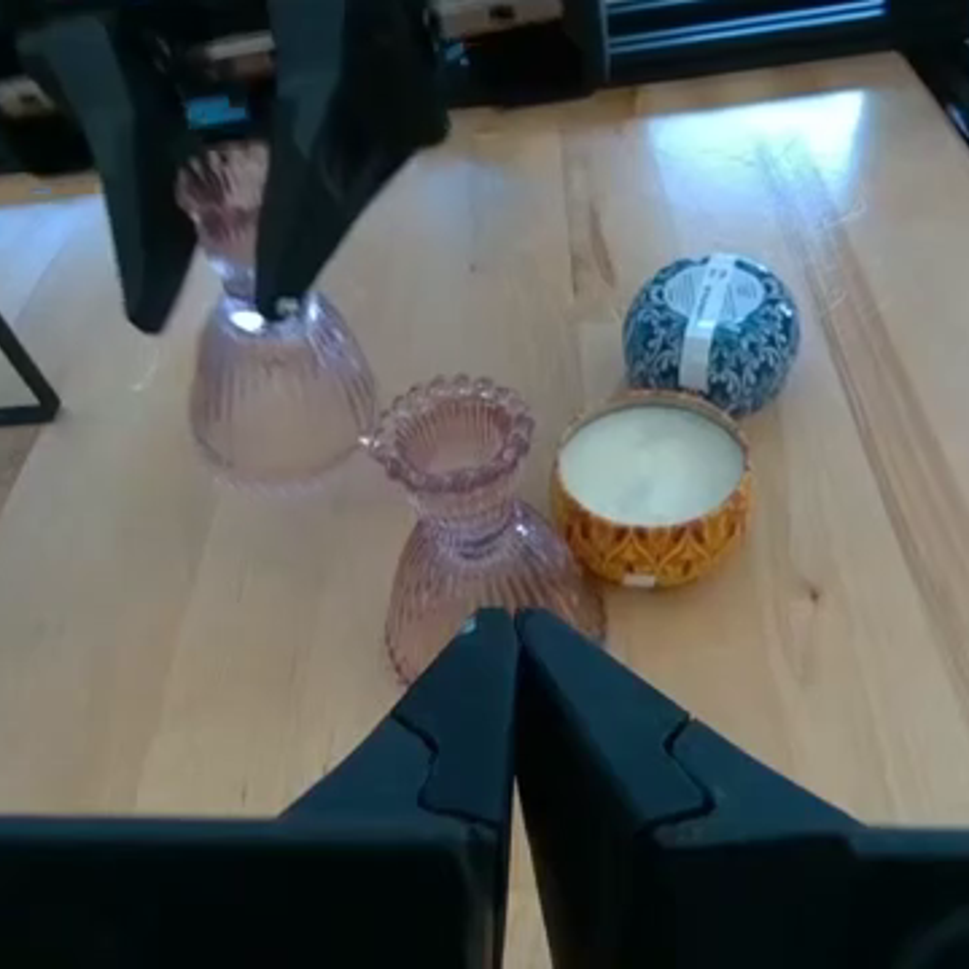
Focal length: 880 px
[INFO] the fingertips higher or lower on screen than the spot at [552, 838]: Higher.
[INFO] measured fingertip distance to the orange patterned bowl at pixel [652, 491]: 16.7 cm.
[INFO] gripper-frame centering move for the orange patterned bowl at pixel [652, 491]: 5.8 cm right; 3.4 cm down.
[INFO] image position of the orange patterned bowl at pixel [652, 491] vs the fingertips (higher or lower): Higher.
